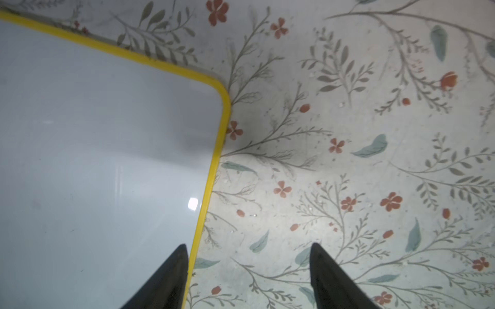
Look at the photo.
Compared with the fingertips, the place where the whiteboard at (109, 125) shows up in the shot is higher.
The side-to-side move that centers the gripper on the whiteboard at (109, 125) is 11 centimeters to the left.
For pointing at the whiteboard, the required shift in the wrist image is up.
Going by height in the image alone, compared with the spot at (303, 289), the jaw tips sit higher.
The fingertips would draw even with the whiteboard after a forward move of 8 centimeters.
